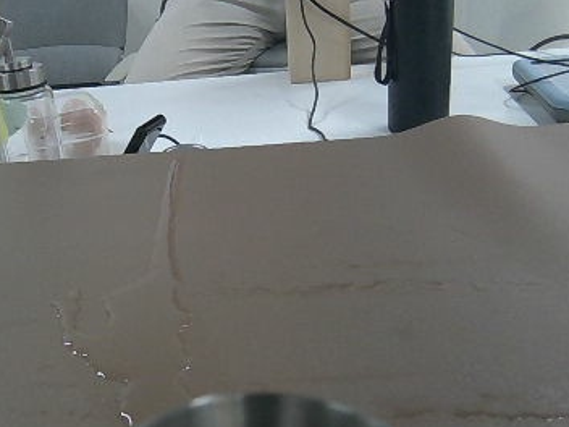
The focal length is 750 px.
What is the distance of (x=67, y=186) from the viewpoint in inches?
21.17

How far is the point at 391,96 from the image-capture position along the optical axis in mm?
920

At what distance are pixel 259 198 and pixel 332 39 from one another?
2.314 ft

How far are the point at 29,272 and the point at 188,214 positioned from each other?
0.110 m

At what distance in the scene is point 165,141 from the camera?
0.945m

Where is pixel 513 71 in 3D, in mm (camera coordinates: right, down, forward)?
(310, -193, 1084)

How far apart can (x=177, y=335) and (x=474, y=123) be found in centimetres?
33.0

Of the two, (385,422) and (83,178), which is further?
(83,178)

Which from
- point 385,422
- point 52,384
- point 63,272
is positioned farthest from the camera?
point 63,272

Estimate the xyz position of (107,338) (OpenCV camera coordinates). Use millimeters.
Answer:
(-84, 60, 348)

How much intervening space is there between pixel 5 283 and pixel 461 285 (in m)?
0.242

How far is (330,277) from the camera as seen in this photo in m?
0.395

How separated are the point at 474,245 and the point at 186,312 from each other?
6.38 inches

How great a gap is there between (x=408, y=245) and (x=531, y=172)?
13.6cm

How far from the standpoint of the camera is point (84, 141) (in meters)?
0.890

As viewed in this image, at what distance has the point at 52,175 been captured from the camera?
56.1cm

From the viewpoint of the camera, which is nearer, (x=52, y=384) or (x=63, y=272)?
(x=52, y=384)

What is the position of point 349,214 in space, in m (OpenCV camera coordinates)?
(0.039, 0.001, 0.467)

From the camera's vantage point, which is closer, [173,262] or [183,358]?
[183,358]

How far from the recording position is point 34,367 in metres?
0.328

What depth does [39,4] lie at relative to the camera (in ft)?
7.128

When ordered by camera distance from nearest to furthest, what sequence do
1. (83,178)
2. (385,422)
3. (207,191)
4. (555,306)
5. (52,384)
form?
1. (385,422)
2. (52,384)
3. (555,306)
4. (207,191)
5. (83,178)

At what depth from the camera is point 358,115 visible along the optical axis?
1008mm
